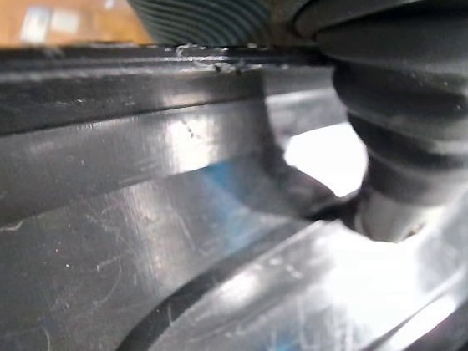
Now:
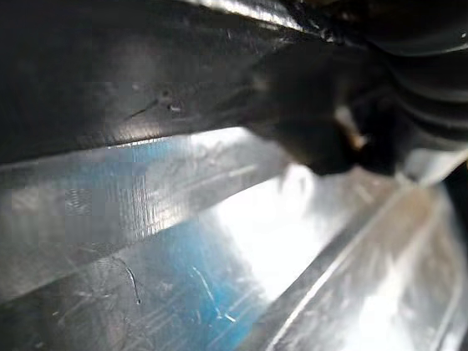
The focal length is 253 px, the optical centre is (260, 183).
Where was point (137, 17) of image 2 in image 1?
on the gripper
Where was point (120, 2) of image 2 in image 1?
on the gripper
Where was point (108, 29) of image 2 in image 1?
on the gripper
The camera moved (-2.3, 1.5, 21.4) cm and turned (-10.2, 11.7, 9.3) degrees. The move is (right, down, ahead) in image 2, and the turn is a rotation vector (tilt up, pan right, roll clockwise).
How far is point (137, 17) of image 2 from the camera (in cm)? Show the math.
Same point in image 1: it moves with the camera, so can't triangulate
Estimated depth: about 5.7 cm
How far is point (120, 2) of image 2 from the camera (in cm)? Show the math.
Same point in image 1: it moves with the camera, so can't triangulate
Estimated depth: about 5.1 cm
